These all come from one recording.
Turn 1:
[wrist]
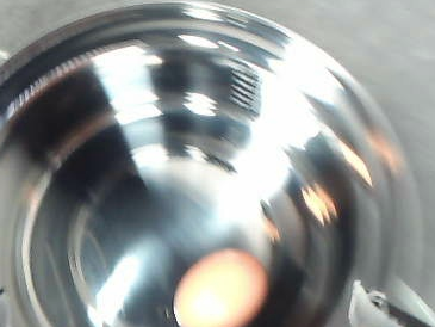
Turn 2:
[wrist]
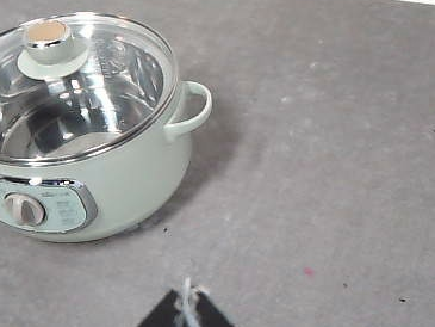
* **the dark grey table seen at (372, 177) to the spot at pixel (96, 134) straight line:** 0.324 m
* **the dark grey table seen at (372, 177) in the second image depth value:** 0.610 m
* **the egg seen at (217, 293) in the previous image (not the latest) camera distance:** 0.334 m
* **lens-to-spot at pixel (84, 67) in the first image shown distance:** 0.280 m
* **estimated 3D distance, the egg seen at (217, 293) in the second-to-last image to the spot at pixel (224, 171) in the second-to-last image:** 0.079 m
